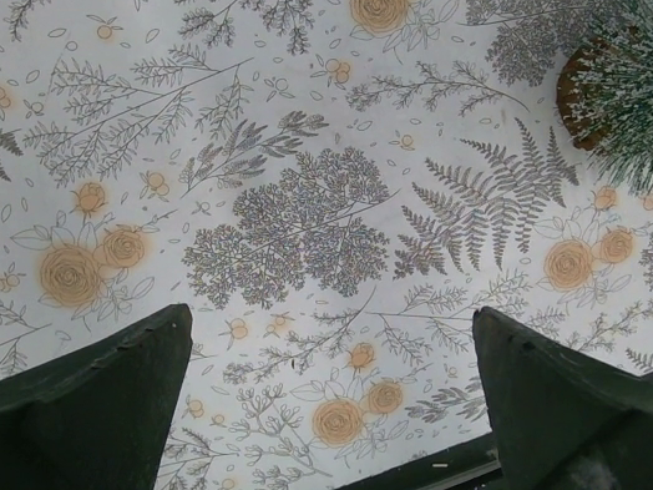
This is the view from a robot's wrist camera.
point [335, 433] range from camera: 37.3 centimeters.
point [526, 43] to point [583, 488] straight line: 33.2 centimeters.
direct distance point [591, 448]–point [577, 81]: 28.0 centimeters.
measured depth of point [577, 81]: 29.8 centimeters.
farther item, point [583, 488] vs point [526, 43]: Point [526, 43].
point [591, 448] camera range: 7.9 centimeters.
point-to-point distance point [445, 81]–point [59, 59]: 25.6 centimeters.
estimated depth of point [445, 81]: 33.9 centimeters.
